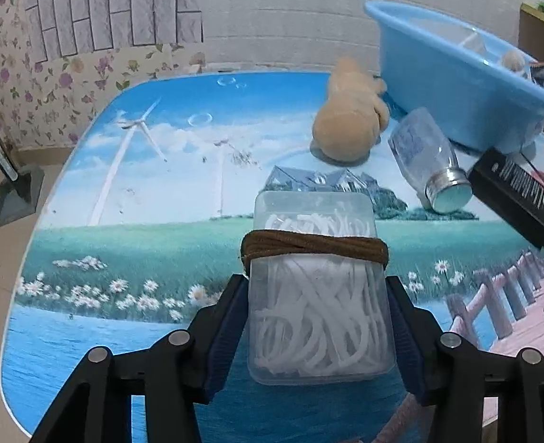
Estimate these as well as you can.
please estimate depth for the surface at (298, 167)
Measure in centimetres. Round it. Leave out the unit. 20
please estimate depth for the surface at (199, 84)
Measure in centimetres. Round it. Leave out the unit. 28
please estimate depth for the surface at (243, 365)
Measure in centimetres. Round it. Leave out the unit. 12
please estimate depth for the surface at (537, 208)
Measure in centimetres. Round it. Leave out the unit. 15
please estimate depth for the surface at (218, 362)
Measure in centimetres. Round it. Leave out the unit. 8
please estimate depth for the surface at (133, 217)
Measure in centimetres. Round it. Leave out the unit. 17
